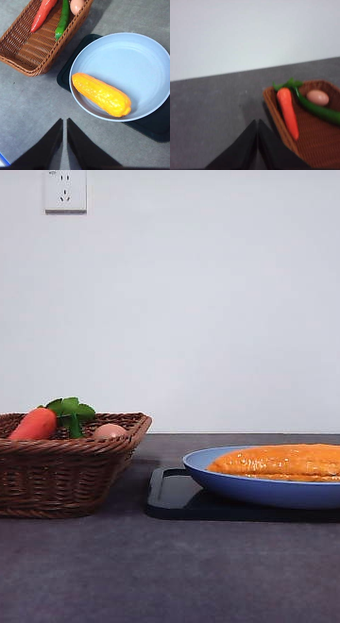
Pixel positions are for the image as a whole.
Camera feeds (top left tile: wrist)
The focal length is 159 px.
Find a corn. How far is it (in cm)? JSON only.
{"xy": [101, 93], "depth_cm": 29.4}
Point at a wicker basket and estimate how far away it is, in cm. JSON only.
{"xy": [33, 46], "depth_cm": 46.7}
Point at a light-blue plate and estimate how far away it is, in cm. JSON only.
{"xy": [135, 57], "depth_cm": 34.5}
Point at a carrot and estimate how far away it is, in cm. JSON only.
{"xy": [43, 14], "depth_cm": 47.4}
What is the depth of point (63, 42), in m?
0.375
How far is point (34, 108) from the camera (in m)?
0.390
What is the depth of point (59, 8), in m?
0.493
